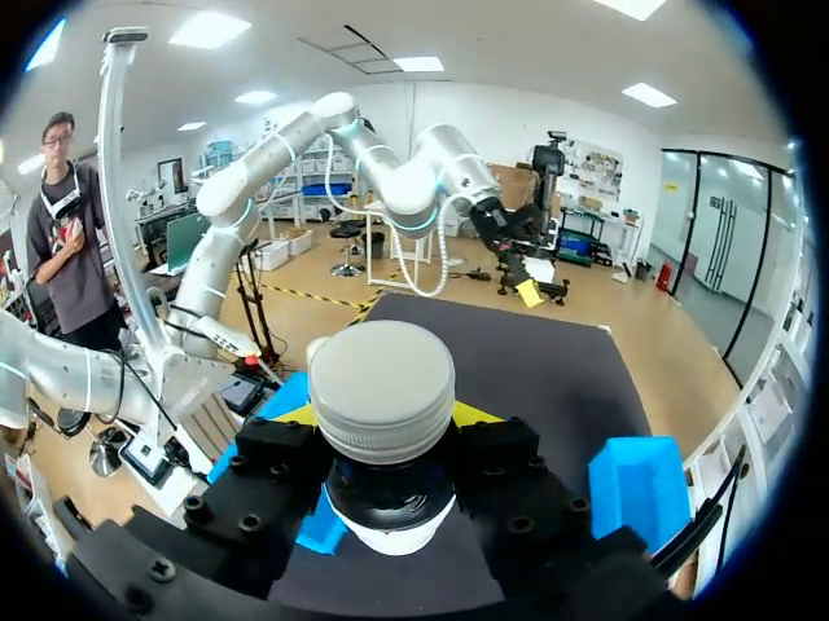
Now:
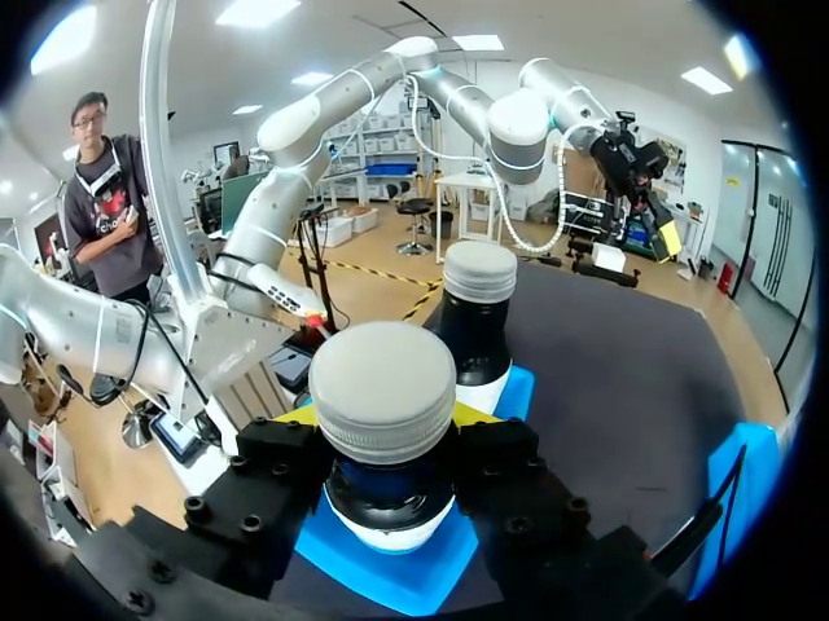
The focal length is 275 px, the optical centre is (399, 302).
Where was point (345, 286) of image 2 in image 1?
[282, 311]
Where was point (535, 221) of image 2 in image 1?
[467, 236]
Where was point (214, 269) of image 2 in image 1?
[169, 320]
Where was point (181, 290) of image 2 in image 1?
[148, 342]
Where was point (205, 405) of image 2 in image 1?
[174, 432]
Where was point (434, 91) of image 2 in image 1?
[349, 147]
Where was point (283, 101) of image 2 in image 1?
[226, 118]
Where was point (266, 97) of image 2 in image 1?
[210, 115]
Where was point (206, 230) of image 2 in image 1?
[151, 257]
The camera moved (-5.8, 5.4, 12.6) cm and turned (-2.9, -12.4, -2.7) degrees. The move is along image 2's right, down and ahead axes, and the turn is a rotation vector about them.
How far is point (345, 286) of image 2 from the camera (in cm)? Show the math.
In image 1: (282, 311)
Lens distortion: small
Without the rotation = (282, 311) rotated by (2.9, 12.4, 2.7) degrees = (347, 293)
Disparity in y = 293 − 286 = 7 px, too small to triangulate
Depth by eye ≈ 213.9 cm
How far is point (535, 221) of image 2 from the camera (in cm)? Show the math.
In image 1: (467, 236)
Lens distortion: too large to triangulate
Depth by eye ≈ 353.0 cm
